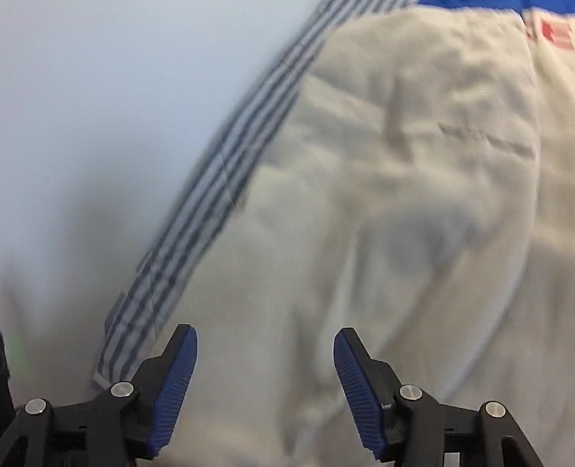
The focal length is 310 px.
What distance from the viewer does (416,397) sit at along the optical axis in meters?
0.07

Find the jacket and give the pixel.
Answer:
(408, 203)

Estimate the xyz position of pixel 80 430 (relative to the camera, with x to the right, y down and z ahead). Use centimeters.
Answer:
(-5.0, 4.8, 5.1)

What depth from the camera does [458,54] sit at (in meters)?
0.23

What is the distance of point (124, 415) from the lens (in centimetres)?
5.9

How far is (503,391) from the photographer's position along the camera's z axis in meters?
0.14

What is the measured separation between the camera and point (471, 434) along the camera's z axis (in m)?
0.06

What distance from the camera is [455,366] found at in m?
0.16

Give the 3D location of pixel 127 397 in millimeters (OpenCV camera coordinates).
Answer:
(-40, 42, 63)

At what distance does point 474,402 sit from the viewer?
147mm

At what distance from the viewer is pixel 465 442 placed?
0.202 feet

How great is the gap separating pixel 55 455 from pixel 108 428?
1.9 cm
